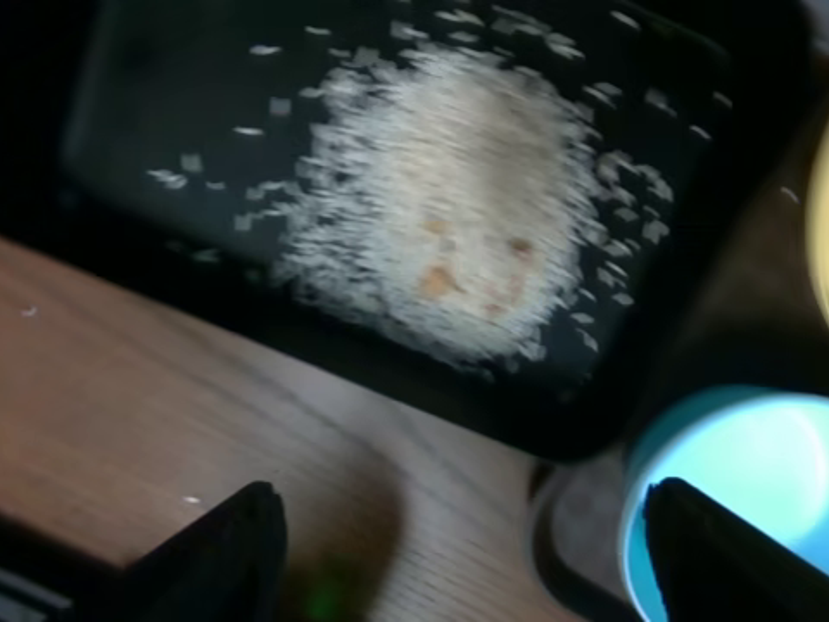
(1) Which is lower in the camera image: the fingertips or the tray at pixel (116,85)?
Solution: the fingertips
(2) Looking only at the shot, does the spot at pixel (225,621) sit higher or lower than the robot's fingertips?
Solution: lower
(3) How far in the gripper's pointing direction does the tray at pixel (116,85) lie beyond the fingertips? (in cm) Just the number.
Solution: 17.8
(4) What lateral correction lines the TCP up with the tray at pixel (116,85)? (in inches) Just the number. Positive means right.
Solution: -5.6
